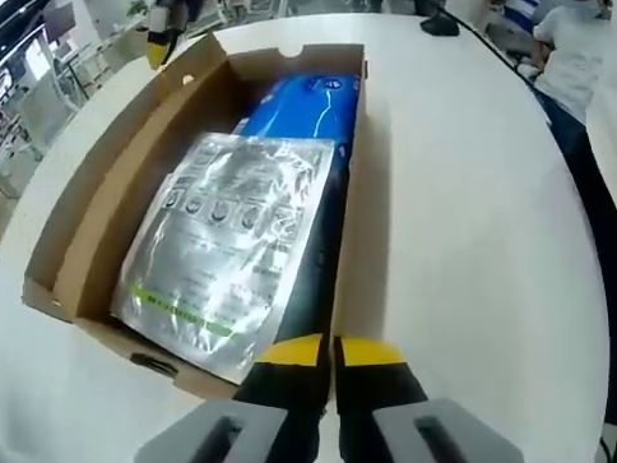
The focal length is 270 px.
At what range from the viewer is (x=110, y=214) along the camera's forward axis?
146 millimetres

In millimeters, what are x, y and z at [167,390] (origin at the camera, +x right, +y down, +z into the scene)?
(-117, 132, 171)

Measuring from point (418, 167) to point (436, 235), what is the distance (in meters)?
0.07

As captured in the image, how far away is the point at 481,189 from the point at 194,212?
0.805 ft

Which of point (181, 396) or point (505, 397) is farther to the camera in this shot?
point (181, 396)

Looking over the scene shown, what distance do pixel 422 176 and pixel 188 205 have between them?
20.2cm

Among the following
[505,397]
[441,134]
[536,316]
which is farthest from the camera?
[441,134]

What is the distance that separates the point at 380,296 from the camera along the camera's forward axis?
0.19 meters

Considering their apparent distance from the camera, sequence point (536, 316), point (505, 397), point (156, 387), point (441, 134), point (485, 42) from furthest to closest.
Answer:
point (485, 42), point (441, 134), point (156, 387), point (536, 316), point (505, 397)

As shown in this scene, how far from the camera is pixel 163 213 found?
16.7 centimetres

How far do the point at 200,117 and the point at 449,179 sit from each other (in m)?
0.24

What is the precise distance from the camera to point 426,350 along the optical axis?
0.532 ft

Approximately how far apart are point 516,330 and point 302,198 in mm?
189

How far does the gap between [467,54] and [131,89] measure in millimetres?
763

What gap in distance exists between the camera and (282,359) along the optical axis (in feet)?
0.30

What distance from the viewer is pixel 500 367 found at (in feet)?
0.46

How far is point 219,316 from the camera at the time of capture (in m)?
0.13

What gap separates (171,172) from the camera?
195mm

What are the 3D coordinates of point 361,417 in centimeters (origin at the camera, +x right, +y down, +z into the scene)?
(1.3, 5.1, 5.9)

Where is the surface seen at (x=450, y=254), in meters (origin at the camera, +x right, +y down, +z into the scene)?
(0.112, 0.019, 0.193)

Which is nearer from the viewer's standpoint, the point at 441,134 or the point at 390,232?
the point at 390,232

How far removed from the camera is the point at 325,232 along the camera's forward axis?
155 mm

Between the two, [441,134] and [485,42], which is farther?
[485,42]
